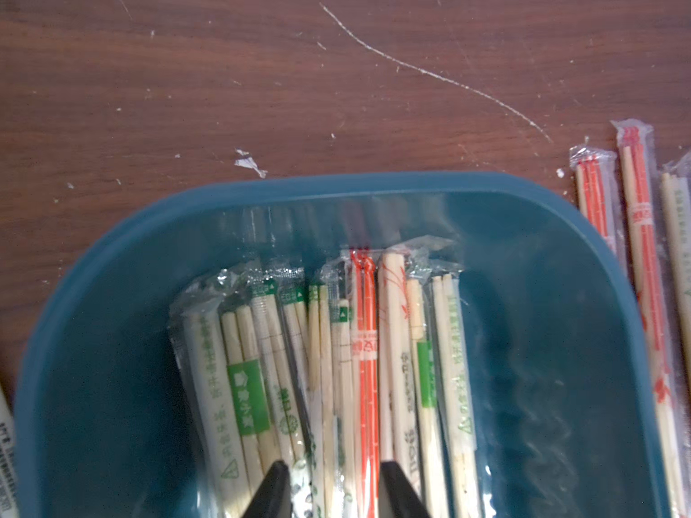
To be in line with the teal storage box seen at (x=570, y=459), the fingertips should slide 3.4 inches to the right.
Along the tool axis, the teal storage box sits beyond the tool tip by 0.4 inches.
